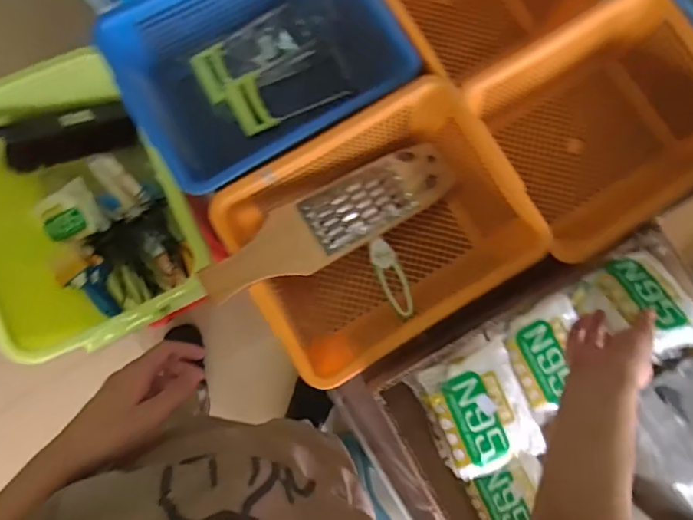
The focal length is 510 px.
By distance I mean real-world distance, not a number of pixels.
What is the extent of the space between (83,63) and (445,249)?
0.815 m

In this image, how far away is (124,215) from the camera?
112.9 cm

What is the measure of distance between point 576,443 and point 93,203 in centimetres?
106.6

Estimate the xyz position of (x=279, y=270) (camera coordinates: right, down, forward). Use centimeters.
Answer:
(-8.6, 1.3, 65.3)

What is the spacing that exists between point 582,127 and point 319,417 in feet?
3.261

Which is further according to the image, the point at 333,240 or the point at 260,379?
the point at 260,379

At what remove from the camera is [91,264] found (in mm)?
1131

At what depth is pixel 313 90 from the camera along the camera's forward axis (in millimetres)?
816

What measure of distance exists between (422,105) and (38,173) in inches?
33.24

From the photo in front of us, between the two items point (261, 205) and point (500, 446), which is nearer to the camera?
point (500, 446)

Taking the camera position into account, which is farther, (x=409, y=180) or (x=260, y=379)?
(x=260, y=379)

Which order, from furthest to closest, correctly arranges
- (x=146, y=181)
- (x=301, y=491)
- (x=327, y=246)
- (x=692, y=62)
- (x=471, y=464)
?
(x=146, y=181) → (x=692, y=62) → (x=327, y=246) → (x=471, y=464) → (x=301, y=491)

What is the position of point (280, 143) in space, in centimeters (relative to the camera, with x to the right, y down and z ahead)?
(-8.9, -15.7, 68.9)

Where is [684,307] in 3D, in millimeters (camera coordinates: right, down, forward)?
(409, 57, 608)

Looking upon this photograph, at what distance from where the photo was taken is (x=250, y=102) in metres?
0.778

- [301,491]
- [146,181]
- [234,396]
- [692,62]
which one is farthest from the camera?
[234,396]

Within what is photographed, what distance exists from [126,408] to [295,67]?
22.39 inches

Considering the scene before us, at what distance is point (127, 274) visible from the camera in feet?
3.813

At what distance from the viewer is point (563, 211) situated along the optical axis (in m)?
0.834

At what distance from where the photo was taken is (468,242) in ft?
2.574

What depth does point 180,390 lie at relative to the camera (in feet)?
1.639

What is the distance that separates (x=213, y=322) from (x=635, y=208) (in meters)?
1.174

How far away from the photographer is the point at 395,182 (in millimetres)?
707
